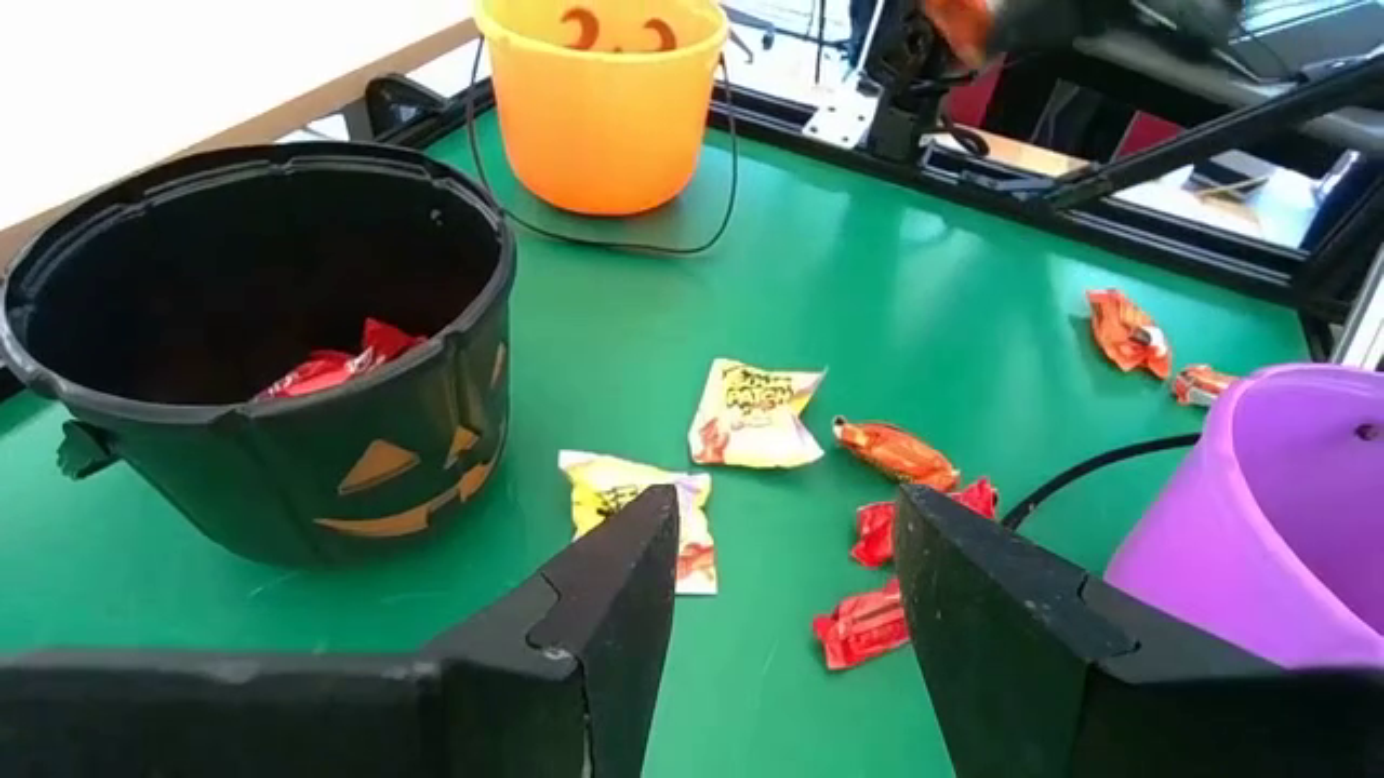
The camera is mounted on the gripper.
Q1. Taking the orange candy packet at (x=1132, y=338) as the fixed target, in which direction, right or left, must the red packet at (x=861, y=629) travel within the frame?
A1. right

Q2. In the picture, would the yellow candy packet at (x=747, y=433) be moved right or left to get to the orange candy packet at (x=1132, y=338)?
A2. right

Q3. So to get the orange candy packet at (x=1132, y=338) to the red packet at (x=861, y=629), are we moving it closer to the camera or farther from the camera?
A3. closer

